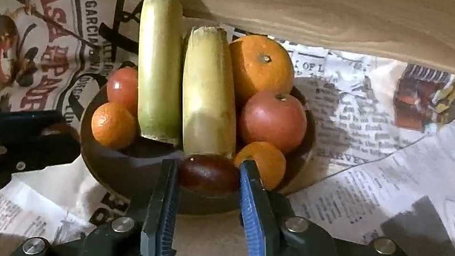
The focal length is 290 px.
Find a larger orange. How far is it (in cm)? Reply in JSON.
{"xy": [262, 65], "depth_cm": 23.0}
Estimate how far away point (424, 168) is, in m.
0.203
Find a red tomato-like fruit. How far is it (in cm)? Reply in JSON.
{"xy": [270, 116], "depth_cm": 19.7}
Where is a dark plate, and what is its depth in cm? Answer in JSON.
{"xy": [125, 172], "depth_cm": 20.1}
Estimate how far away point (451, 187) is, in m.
0.180
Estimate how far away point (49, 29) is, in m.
0.313
